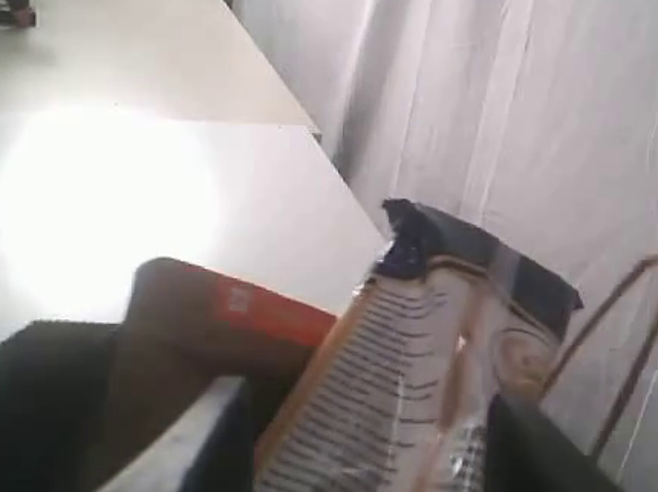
<question>Can you tell how much farther the camera is from the point at (257, 162) than from the brown-orange pouch at pixel (193, 318)?
a) 372.6 cm
b) 781.6 cm
c) 84.7 cm
d) 177.7 cm</question>
<answer>c)</answer>
<question>Can you tell how much farther the camera is from the point at (192, 306) than from the point at (495, 471)?
a) 8.8 cm
b) 4.2 cm
c) 12.8 cm
d) 6.1 cm</question>
<answer>c)</answer>
<question>Can you tell how much farther the camera is from the point at (400, 81) than from the point at (172, 294)?
a) 49.1 cm
b) 88.9 cm
c) 27.1 cm
d) 15.0 cm</question>
<answer>b)</answer>
<question>Can you tell how much farther the camera is from the point at (22, 60) than from the packet at pixel (409, 410)?
a) 108.0 cm
b) 415.1 cm
c) 211.8 cm</question>
<answer>a)</answer>
<question>What's the camera's distance to the point at (78, 410)?
a) 15.3 cm
b) 23.5 cm</question>
<answer>b)</answer>
<question>Based on this photo, what's the distance between the packet at pixel (409, 410) and the brown-orange pouch at pixel (193, 318)?
a) 7.3 cm
b) 4.9 cm</question>
<answer>a)</answer>
